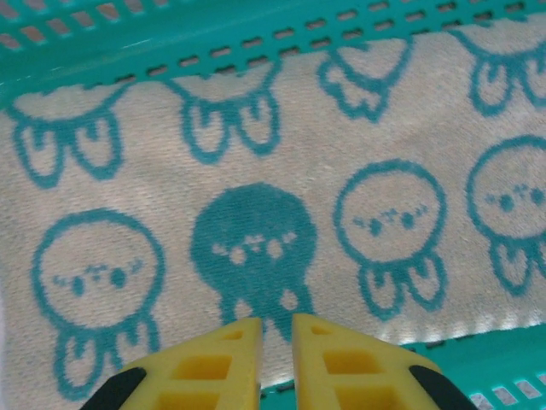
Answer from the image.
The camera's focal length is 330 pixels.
**Question:** Depth estimate for the teal basket seen at (127, 34), please. No need to be exact.
**Answer:** 0.14 meters.

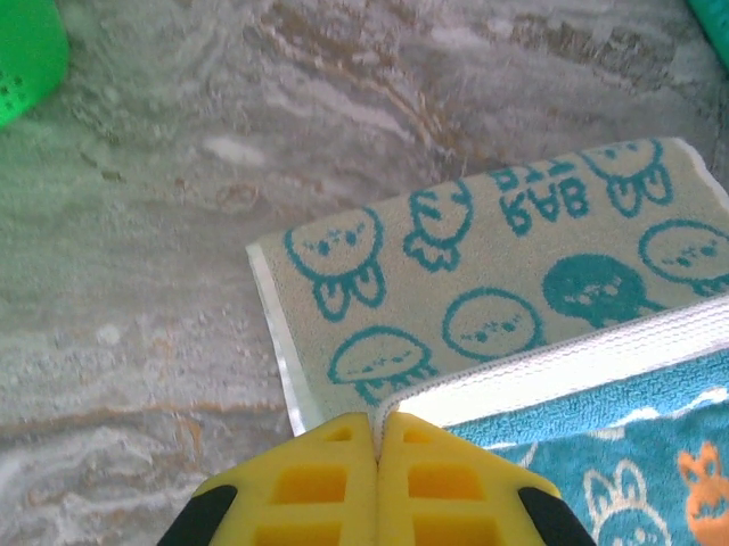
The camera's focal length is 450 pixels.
**Question:** Depth estimate for the point at (108, 317), please. No need to be exact.
**Answer:** 0.22 meters.

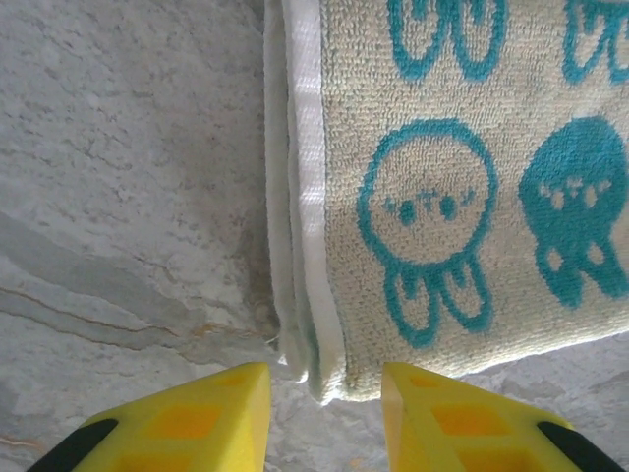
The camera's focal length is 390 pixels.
**Question:** Depth estimate for the cream towel seen at (462, 197), please. No need to be exact.
**Answer:** 0.12 meters.

